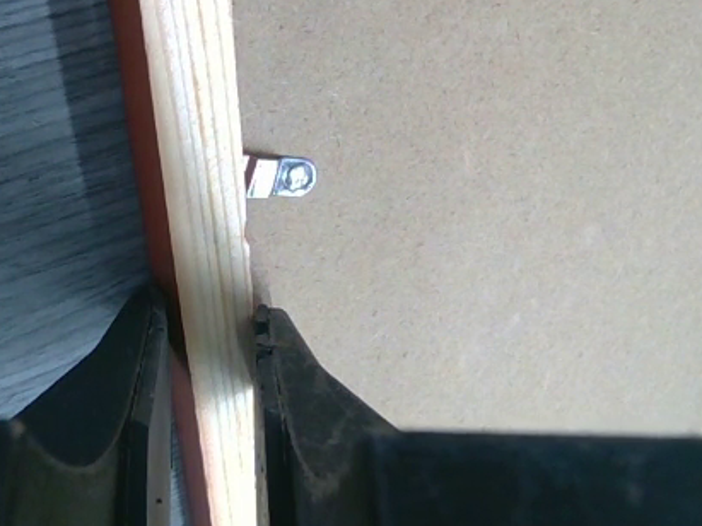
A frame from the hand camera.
What distance is pixel [661, 410] from the camera at? (in cm) 28 cm.
From where the camera sits, does pixel [23, 340] lie nearer than pixel [303, 426]? Reply YES or NO. NO.
I want the one farther from the camera, pixel [701, 82] or pixel [149, 342]. Pixel [701, 82].
how far away is pixel [701, 82] from pixel [149, 342]
(in cm) 16 cm.
How far is pixel [303, 426] located from pixel [356, 198]? (in cm) 8 cm.
